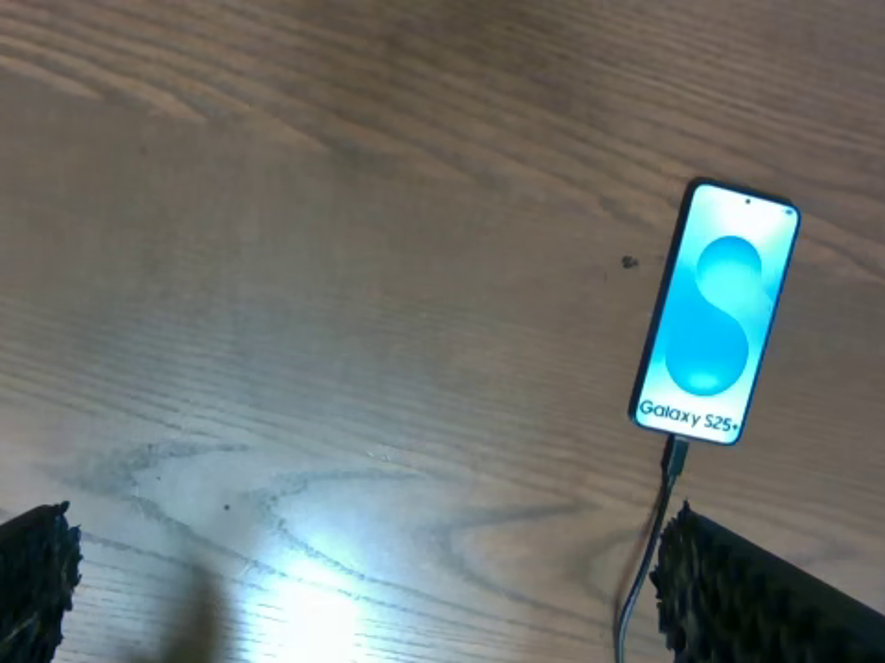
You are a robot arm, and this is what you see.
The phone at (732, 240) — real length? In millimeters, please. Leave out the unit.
161
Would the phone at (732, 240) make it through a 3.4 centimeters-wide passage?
no
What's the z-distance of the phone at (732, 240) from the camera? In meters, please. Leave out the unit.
0.373
